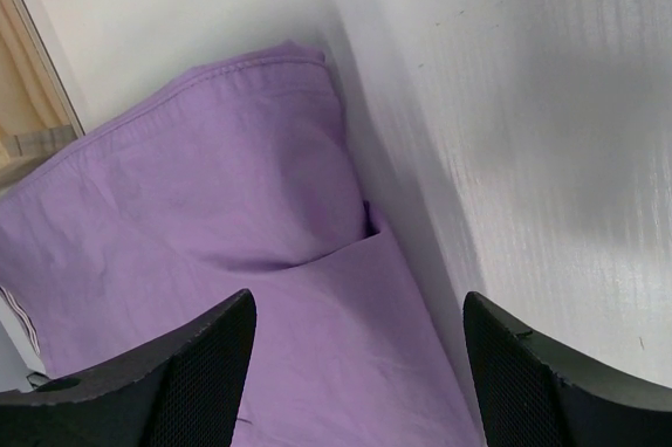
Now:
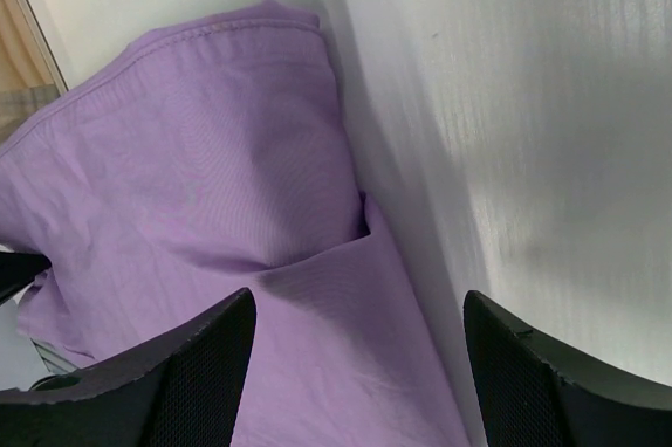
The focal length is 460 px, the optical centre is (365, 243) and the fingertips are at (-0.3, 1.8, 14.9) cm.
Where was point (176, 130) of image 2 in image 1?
[212, 150]
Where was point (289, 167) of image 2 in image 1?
[305, 179]
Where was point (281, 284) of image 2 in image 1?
[303, 282]
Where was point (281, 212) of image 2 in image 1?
[305, 215]
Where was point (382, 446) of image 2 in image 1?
[396, 428]
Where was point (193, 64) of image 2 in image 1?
[230, 94]
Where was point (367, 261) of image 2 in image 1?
[375, 258]
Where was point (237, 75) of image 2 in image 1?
[266, 102]
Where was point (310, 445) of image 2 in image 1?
[327, 441]
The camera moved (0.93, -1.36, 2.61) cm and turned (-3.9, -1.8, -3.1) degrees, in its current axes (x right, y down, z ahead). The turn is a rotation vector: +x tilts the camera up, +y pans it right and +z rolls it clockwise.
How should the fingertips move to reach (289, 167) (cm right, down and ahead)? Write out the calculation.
Match in image 1: (305, 179)
Lens distortion: small
With the camera's turn undone = (305, 179) rotated by (3.9, 1.8, 3.1) degrees = (323, 144)
Parallax in x = 323 - 289 = 34 px
Pixels from centre = 323 - 365 = -42 px
Depth = (focal length × move right - pixels from centre × move ahead) / parallax = (460 × 0.93 - (-42) × 2.61) / 34 = (427.8 - (-109.62)) / 34 = 537.42 / 34 = 15.8 cm
Right of the camera = (x - centre x) × depth / focal length = (289 - 365) × 15.8 / 460 = -2.6 cm
Down from the camera = (y - centre y) × depth / focal length = (167 - 243) × 15.8 / 460 = -2.6 cm
Offset = (right, down, depth) - fingertips = (-2.6, -2.6, 15.8) - (-0.3, 1.8, 14.9) = (-2.3, -4.4, 0.9) cm
Would the fingertips close on that exact spot? no
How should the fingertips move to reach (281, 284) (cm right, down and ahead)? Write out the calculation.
Match in image 1: (303, 282)
Lens distortion: small
With the camera's turn undone = (303, 282) rotated by (3.9, 1.8, 3.1) degrees = (317, 248)
Parallax in x = 317 - 281 = 36 px
Pixels from centre = 317 - 365 = -48 px
Depth = (focal length × move right - pixels from centre × move ahead) / parallax = (460 × 0.93 - (-48) × 2.61) / 36 = (427.8 - (-125.28)) / 36 = 553.08 / 36 = 15.4 cm
Right of the camera = (x - centre x) × depth / focal length = (281 - 365) × 15.4 / 460 = -2.8 cm
Down from the camera = (y - centre y) × depth / focal length = (284 - 243) × 15.4 / 460 = 1.4 cm
Offset = (right, down, depth) - fingertips = (-2.8, 1.4, 15.4) - (-0.3, 1.8, 14.9) = (-2.5, -0.4, 0.5) cm
Would the fingertips close on that exact spot? maybe
